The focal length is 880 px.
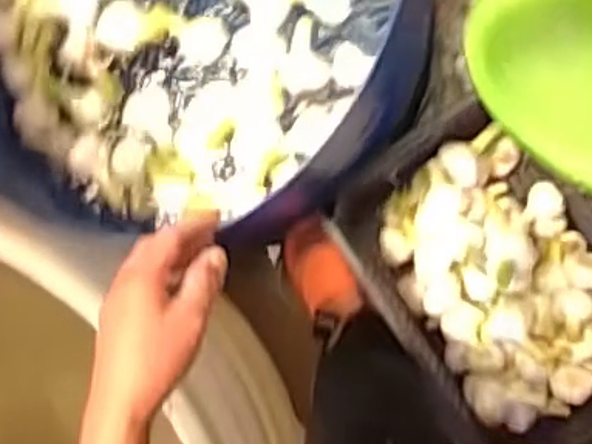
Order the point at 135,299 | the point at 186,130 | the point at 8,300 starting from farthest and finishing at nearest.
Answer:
the point at 8,300, the point at 186,130, the point at 135,299

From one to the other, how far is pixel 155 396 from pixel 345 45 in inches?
25.13

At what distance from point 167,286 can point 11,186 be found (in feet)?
2.13

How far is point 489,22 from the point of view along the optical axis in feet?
1.61

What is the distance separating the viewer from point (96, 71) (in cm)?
107.8

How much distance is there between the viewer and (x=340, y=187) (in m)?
1.06

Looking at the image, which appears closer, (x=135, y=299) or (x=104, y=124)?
(x=135, y=299)

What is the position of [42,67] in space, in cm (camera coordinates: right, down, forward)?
(-30.9, -18.8, 108.8)

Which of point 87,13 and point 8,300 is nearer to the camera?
point 87,13

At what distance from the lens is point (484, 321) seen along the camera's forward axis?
3.796 feet

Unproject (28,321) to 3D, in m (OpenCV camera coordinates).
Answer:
(-0.372, 0.138, 1.242)

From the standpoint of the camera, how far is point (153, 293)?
500 mm

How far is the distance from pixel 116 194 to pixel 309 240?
323 millimetres

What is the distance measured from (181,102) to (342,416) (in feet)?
1.45

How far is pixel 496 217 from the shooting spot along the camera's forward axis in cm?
112.1

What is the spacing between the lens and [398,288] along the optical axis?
1197 mm

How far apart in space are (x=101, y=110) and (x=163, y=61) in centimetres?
9.7

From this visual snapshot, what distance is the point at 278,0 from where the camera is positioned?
103.3cm

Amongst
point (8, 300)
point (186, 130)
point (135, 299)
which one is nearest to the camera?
point (135, 299)

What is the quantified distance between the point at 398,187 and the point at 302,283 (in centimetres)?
21.8

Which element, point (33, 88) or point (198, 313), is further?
point (33, 88)

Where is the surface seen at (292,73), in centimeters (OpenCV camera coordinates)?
(-0.3, -17.4, 103.1)

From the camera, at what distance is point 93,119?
1.08 metres
